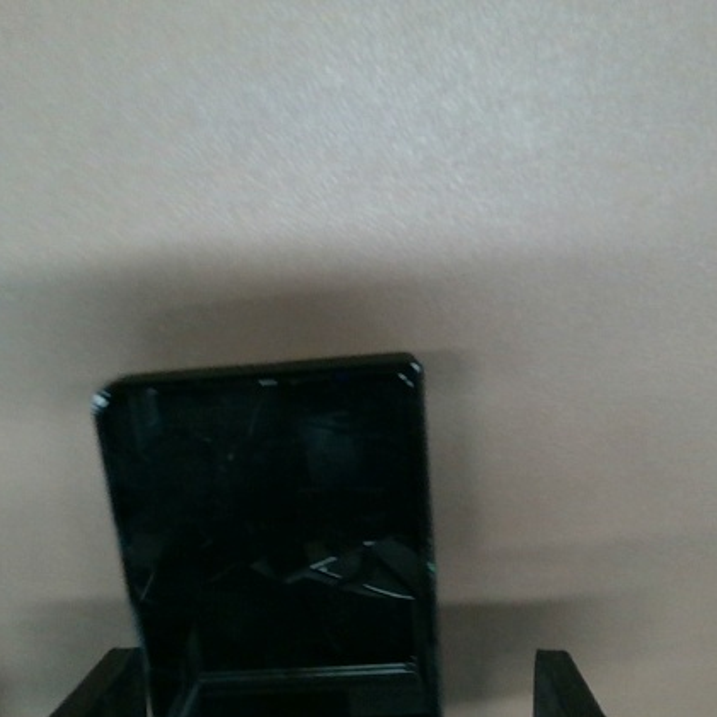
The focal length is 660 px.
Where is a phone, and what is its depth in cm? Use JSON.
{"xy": [268, 486], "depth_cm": 13.9}
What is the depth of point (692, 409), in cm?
15.9
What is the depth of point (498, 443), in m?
0.159
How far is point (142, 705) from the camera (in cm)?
15.0
